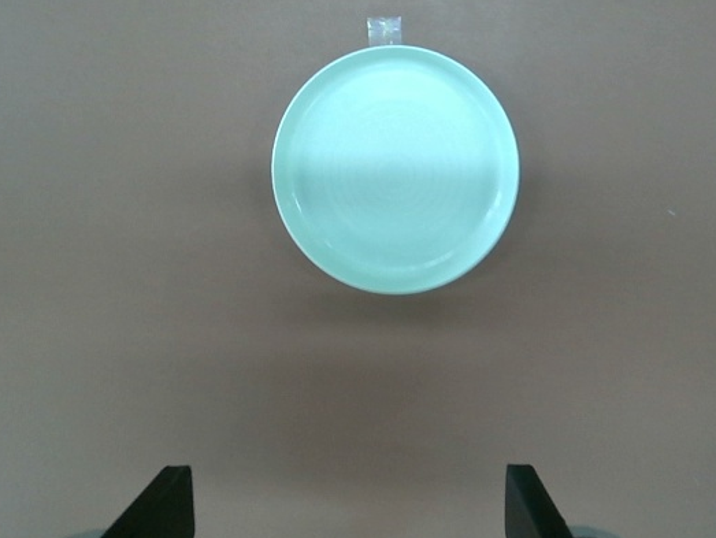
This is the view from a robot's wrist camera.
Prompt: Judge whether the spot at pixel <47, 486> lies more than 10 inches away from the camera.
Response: Yes.

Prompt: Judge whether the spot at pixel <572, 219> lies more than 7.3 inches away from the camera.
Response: Yes.

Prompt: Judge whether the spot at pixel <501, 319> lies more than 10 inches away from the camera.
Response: Yes.

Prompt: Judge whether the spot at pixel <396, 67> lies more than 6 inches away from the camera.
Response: Yes.

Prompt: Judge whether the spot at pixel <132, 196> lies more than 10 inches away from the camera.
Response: Yes.

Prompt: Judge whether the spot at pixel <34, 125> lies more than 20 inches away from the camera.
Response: No.

